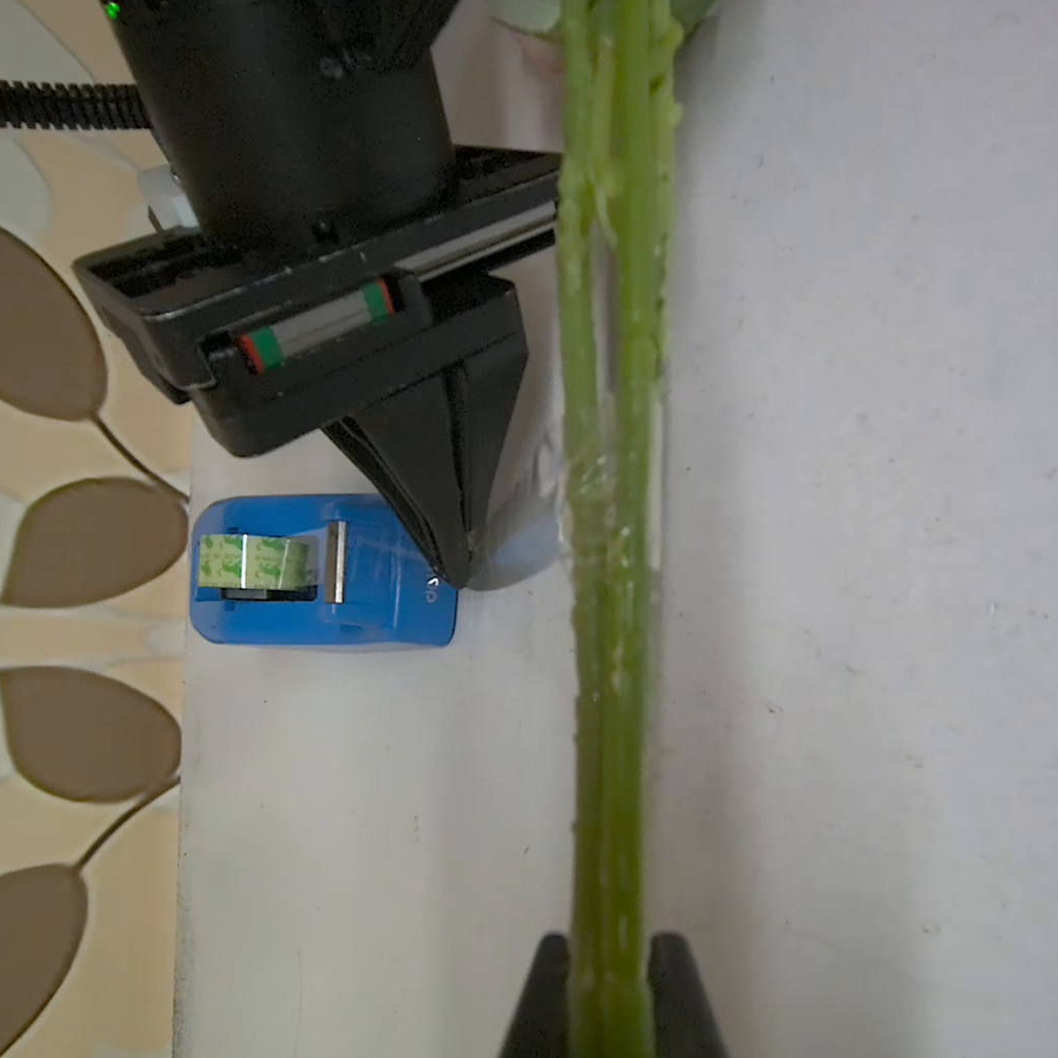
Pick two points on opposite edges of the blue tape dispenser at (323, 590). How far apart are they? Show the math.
Physical span ≈ 5.0 cm
Edge pixels: (323, 496), (323, 645)
Span in pixels = 645 - 496 = 149 px
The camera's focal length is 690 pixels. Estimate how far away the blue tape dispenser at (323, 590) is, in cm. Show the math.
Distance from the camera = focal length × physical span / span in pixels = 690 × 5.0 / 149 = 23.2 cm
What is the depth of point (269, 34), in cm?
12.2
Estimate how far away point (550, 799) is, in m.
0.217
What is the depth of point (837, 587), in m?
0.160
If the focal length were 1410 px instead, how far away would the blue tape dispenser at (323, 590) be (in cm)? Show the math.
Distance from the camera = focal length × physical span / span in pixels = 1410 × 5.0 / 149 = 47.3 cm
